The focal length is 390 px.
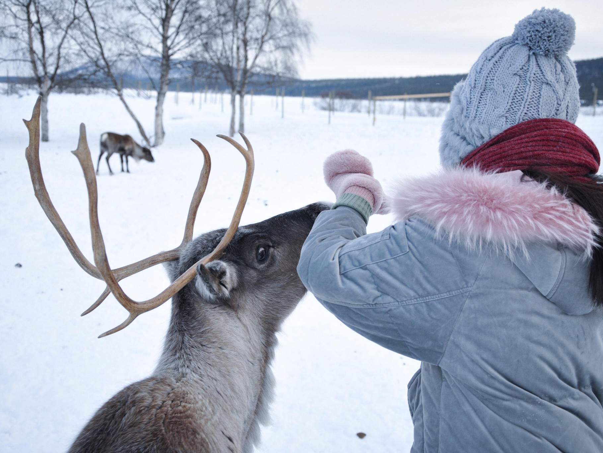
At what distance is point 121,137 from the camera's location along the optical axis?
36.3ft

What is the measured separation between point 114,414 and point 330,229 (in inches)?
44.4

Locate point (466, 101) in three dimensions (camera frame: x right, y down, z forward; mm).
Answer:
(483, -365, 1158)

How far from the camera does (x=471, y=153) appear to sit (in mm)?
1154

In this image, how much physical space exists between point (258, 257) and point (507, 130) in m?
1.28

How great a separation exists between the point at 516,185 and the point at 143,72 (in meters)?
15.9

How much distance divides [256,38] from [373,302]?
54.3ft

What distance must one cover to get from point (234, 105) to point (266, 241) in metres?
15.0

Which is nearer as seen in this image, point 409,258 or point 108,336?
point 409,258

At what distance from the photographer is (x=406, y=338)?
1023 mm

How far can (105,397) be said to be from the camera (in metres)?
3.23

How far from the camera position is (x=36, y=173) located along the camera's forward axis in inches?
62.2

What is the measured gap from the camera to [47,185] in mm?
8031

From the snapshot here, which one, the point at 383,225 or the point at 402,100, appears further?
the point at 402,100

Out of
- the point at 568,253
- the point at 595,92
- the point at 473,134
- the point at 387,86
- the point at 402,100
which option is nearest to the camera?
the point at 568,253

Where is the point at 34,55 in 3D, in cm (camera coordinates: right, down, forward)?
(-874, -557, 1278)

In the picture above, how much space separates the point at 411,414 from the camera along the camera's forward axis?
1395 mm

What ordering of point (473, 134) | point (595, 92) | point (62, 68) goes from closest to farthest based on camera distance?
point (473, 134), point (62, 68), point (595, 92)

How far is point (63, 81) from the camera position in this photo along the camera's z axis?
13244 millimetres

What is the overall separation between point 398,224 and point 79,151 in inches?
44.6

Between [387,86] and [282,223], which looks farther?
[387,86]

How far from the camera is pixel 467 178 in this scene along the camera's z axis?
1011mm

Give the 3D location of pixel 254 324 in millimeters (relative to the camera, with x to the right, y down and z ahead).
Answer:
(-233, 484, 1933)
